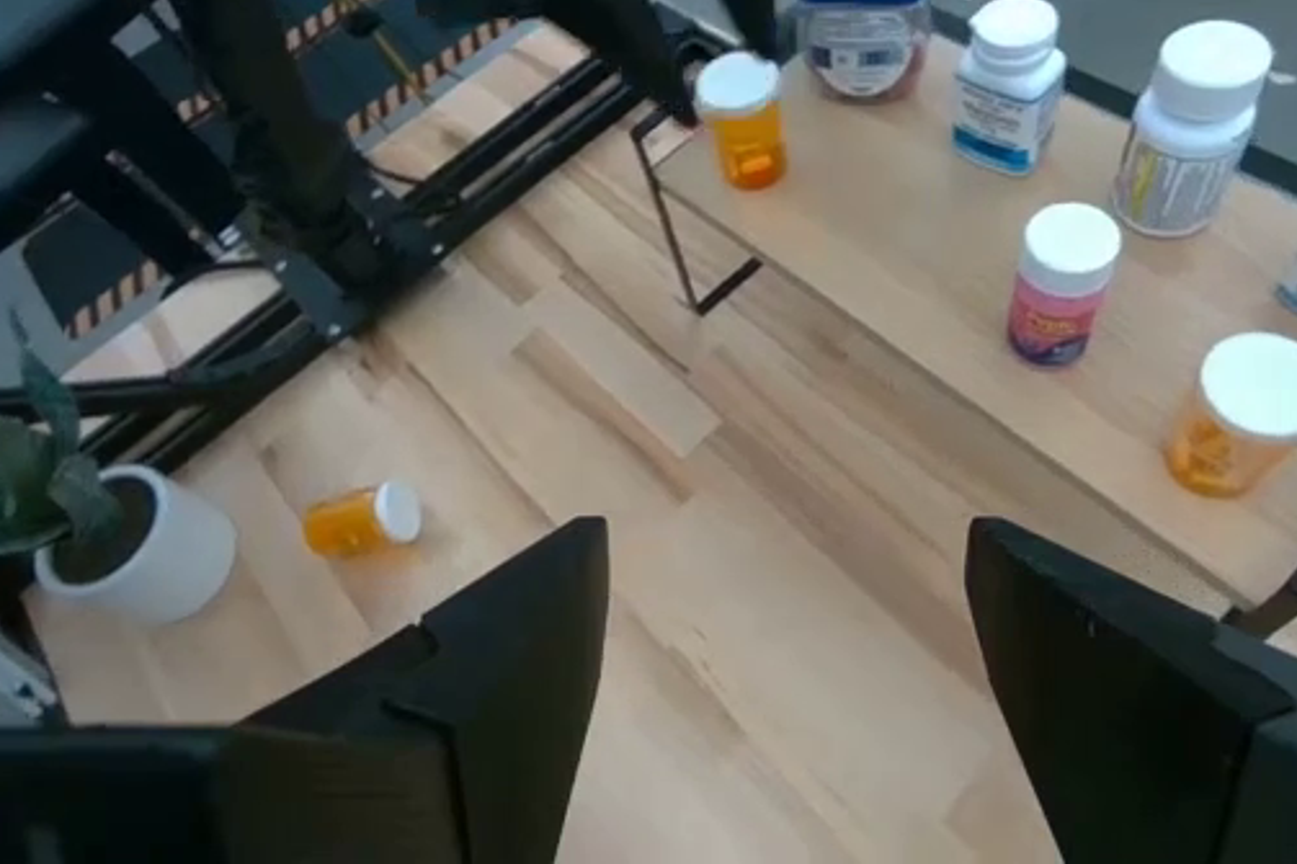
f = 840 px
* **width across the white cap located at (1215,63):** 4.1 centimetres.
